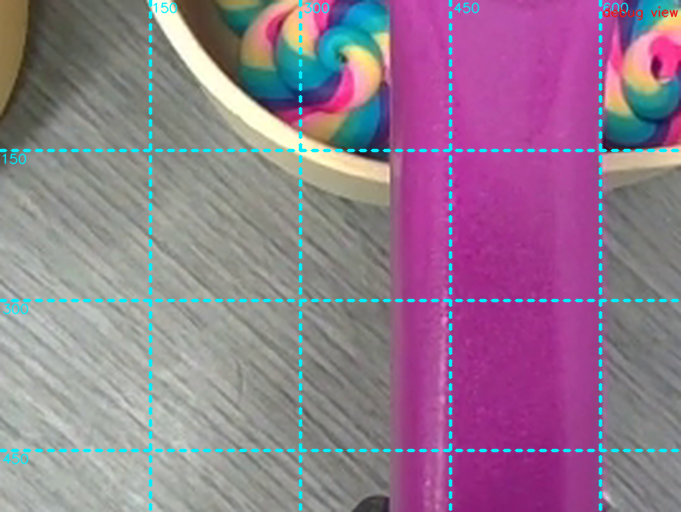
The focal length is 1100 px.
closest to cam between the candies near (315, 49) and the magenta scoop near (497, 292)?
magenta scoop
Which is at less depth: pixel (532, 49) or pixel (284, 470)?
pixel (532, 49)
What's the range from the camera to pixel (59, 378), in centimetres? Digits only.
18.3
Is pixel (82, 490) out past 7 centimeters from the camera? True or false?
True.
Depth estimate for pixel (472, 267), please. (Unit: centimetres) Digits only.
11.0
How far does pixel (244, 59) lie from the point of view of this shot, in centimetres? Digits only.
17.0
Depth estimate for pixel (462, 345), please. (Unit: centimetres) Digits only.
10.9
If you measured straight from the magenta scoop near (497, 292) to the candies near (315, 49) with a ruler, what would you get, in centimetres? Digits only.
7.0
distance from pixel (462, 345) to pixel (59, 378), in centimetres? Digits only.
9.4
